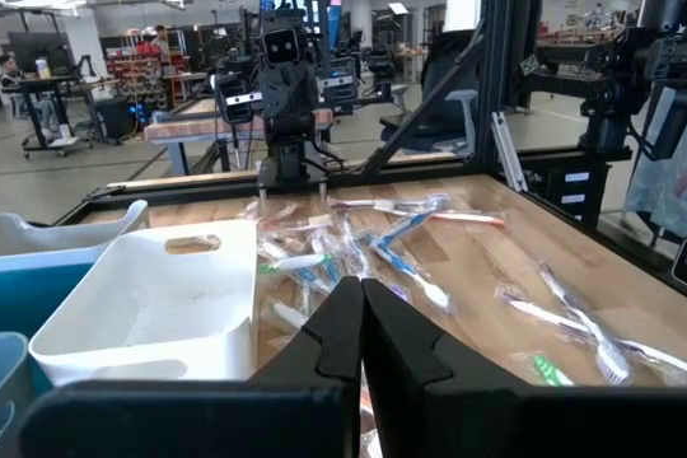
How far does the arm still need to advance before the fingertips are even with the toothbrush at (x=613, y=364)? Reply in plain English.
That'd be 5.7 in.
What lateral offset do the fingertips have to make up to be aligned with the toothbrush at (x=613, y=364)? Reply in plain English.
7.7 in right or so.
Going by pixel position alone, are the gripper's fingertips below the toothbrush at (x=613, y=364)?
No.
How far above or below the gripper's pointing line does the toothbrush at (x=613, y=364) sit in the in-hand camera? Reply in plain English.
It's 5.2 in down.
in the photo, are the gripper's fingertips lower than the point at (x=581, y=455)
No.
